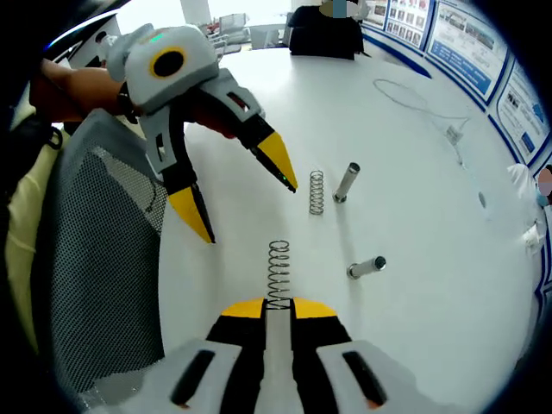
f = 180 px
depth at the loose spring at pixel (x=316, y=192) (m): 0.210
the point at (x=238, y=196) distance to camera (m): 0.212
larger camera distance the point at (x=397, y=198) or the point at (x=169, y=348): point at (x=397, y=198)
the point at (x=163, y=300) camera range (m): 0.161
